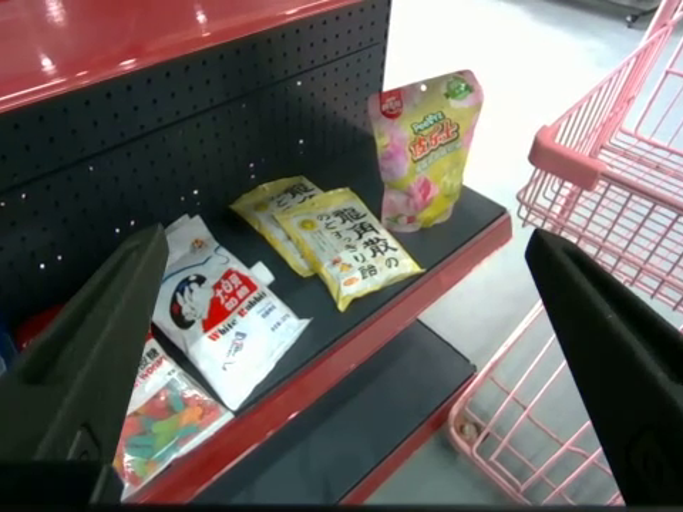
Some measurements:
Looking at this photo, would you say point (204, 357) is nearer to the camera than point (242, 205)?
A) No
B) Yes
B)
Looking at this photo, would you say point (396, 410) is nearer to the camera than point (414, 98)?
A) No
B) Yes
A)
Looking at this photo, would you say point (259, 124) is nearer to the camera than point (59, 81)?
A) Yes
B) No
B)
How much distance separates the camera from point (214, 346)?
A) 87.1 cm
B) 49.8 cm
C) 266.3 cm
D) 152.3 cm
B)
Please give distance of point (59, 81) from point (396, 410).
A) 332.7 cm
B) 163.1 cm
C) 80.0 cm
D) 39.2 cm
C)
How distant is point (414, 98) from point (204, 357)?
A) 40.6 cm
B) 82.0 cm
A)
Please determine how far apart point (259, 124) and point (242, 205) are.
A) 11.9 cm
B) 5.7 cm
A)
